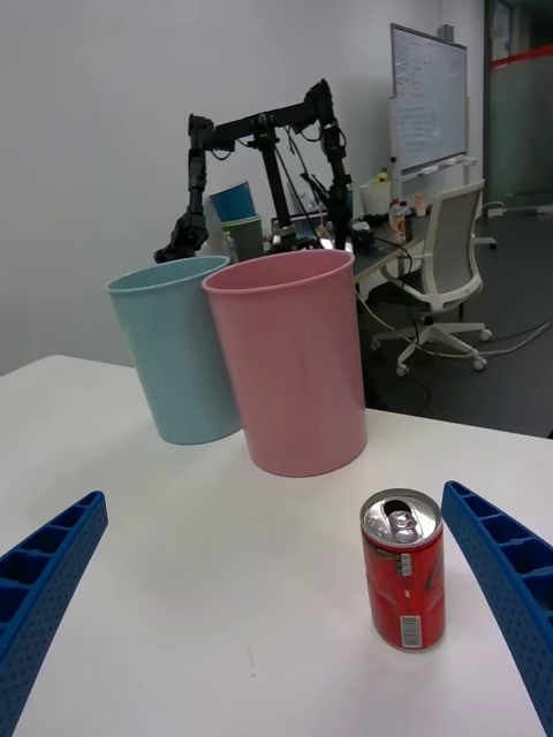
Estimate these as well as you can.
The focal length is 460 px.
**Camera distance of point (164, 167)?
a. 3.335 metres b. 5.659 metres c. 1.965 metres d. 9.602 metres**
c.

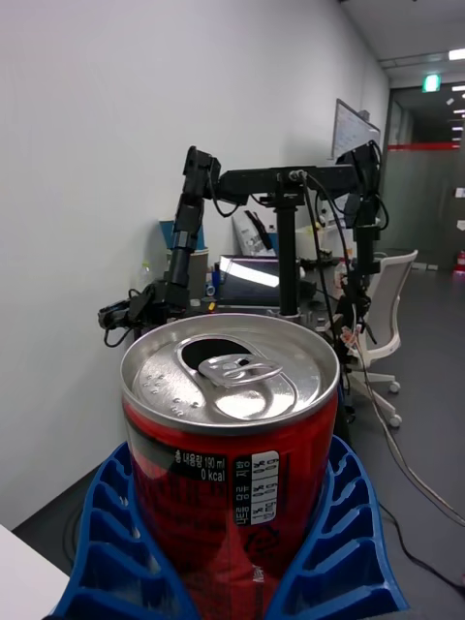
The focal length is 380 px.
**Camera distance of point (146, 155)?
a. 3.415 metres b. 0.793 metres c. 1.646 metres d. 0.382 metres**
c.

